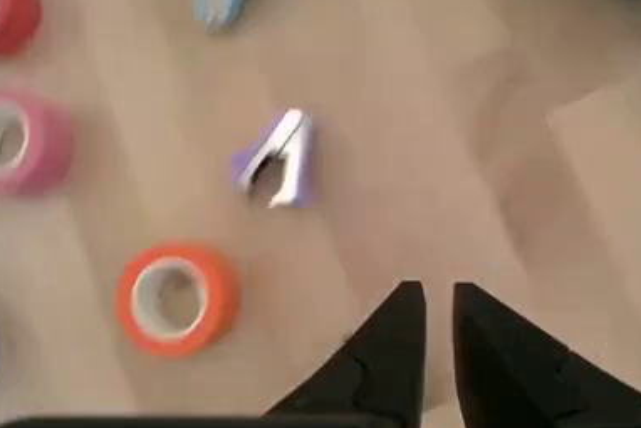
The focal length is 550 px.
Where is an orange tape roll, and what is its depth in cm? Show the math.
Location: (170, 339)
Endpoints: (116, 300), (237, 300)
Size in pixels = 237 − 116 = 121 px
Physical size ≈ 6.5 cm
Depth = focal length × physical size ÷ size in pixels = 550 × 6.5 ÷ 121 = 29.5 cm
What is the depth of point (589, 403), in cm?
6.1
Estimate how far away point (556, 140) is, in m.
0.302
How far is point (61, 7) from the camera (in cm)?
34.3
